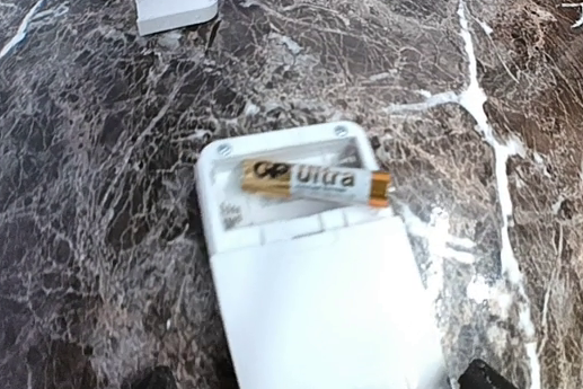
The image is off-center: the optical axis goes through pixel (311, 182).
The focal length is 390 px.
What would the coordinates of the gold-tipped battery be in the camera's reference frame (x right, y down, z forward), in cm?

(-1.2, -0.1, 10.7)

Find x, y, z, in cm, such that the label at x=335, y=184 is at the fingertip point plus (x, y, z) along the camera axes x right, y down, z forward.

(0.4, -5.4, 1.3)

